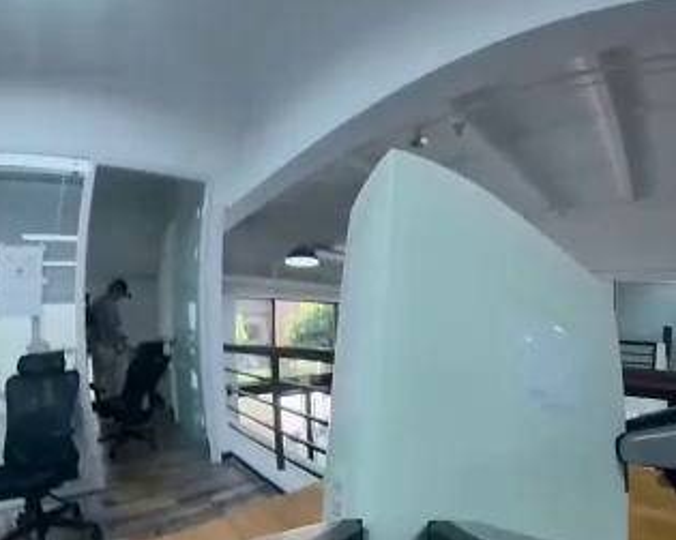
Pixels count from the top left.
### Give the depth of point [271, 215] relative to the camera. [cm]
Roughly 604.7cm.

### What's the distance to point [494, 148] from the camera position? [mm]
Estimated at 4147mm.

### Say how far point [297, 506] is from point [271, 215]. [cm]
About 583.7cm.

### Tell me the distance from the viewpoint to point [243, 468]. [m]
It's about 2.229m away.

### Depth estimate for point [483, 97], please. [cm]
304.6cm, roughly.

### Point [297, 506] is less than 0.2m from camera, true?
no

